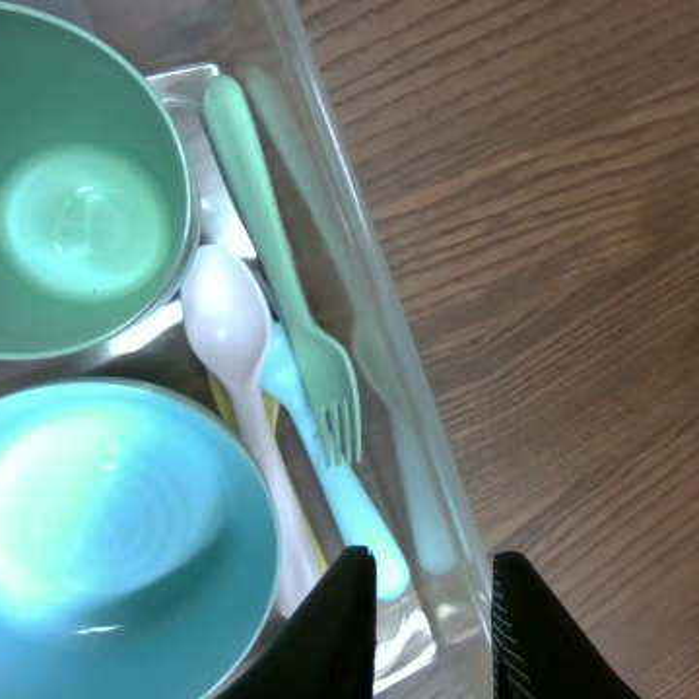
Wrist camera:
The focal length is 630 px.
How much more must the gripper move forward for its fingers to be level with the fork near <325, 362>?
17.4cm
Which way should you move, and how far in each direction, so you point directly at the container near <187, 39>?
10.0cm to the left, 7.4cm up
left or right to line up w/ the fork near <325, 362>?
left
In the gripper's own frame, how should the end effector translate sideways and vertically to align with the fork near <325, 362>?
4.8cm to the left, 5.3cm down
